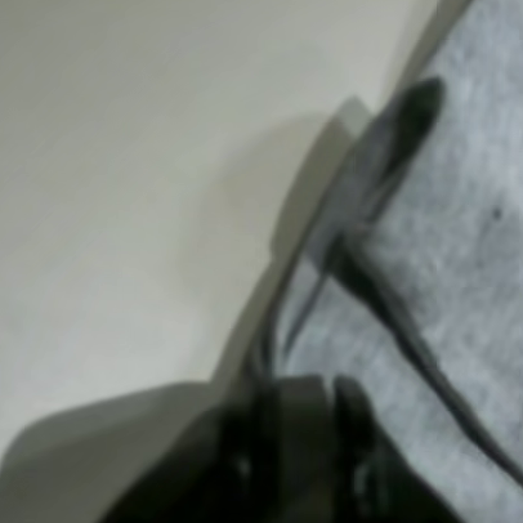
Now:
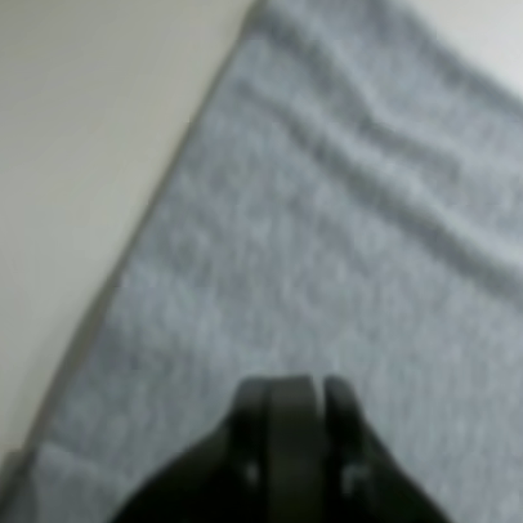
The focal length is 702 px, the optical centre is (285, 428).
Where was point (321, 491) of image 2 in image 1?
on the gripper
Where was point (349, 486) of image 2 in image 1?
on the gripper
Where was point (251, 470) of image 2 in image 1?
on the gripper
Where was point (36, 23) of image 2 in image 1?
out of view
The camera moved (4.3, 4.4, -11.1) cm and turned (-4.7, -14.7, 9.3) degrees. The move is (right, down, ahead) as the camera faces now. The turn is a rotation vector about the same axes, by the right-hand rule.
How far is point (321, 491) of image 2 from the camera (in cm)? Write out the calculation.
Match in image 1: it moves with the camera, so can't triangulate
Depth by eye ≈ 9.3 cm
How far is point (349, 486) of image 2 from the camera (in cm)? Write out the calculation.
Match in image 1: it moves with the camera, so can't triangulate
Depth by eye ≈ 9.1 cm
